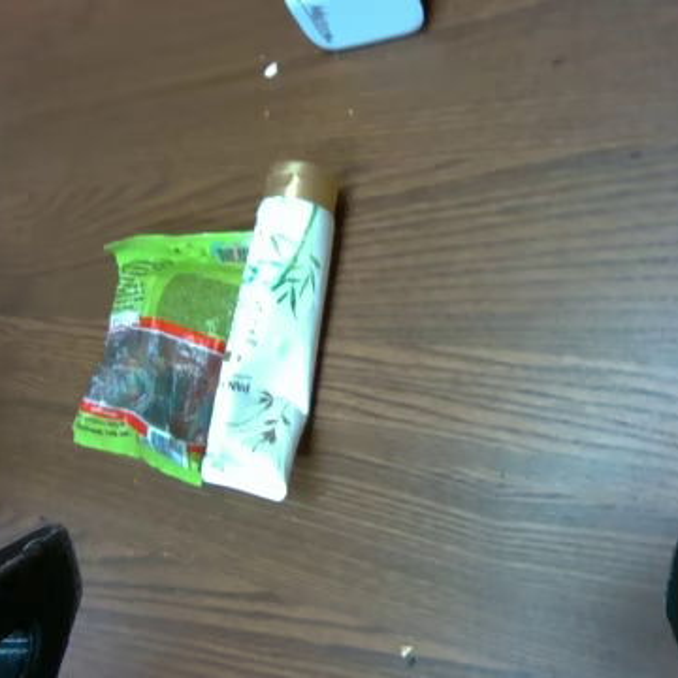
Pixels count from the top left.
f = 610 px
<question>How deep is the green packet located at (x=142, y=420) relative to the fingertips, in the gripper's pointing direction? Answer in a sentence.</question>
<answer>For the fingertips to be even with the green packet located at (x=142, y=420), the arm must advance 293 mm.</answer>
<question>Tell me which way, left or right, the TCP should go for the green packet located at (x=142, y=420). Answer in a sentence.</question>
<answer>Relative to my fingers, the green packet located at (x=142, y=420) is on my left.</answer>
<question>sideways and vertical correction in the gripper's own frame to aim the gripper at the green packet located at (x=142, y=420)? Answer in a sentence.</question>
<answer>The alignment correction needed for the green packet located at (x=142, y=420) in the gripper frame is 162 mm to the left and 161 mm down.</answer>
